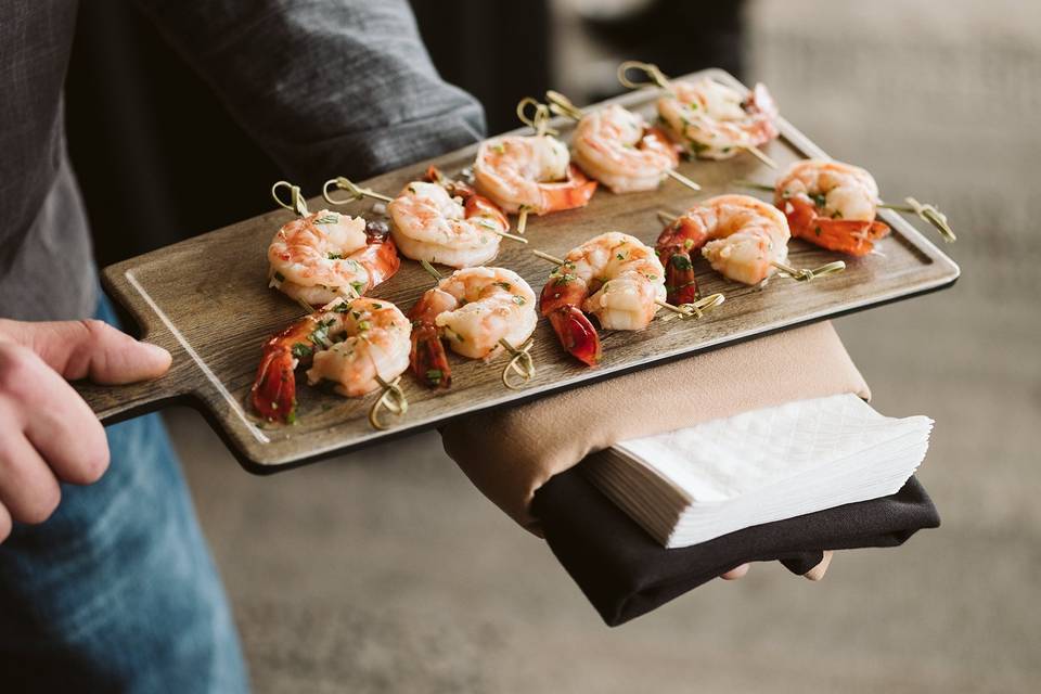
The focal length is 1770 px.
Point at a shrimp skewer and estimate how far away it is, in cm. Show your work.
Pixel: (839, 205)
Opposite edges: (740, 181), (954, 238)
Span in pixels = sqrt((954 - 740)^2 + (238 - 181)^2) = 221 px
Physical span: about 9.8 cm
Depth = focal length * physical span / span in pixels = 1770 * 9.8 / 221 = 78.5 cm
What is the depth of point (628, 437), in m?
0.697
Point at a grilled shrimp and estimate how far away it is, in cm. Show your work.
Pixel: (333, 354)
Opposite edges: (251, 390), (408, 320)
Span in pixels = sqrt((408 - 251)^2 + (390 - 320)^2) = 172 px
Physical span: about 6.8 cm
Depth = focal length * physical span / span in pixels = 1770 * 6.8 / 172 = 70.0 cm
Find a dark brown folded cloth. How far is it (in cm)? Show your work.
Pixel: (684, 569)
Opposite edges: (554, 553), (938, 524)
Span in pixels = sqrt((938 - 554)^2 + (553 - 524)^2) = 385 px
Physical span: about 15.0 cm
Depth = focal length * physical span / span in pixels = 1770 * 15.0 / 385 = 69.0 cm
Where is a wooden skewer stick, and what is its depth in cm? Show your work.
Pixel: (908, 208)
Opposite edges: (734, 182), (949, 223)
Span in pixels = sqrt((949 - 734)^2 + (223 - 182)^2) = 219 px
Physical span: about 9.8 cm
Depth = focal length * physical span / span in pixels = 1770 * 9.8 / 219 = 79.2 cm
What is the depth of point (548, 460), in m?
0.693
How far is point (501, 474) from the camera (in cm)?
70.5
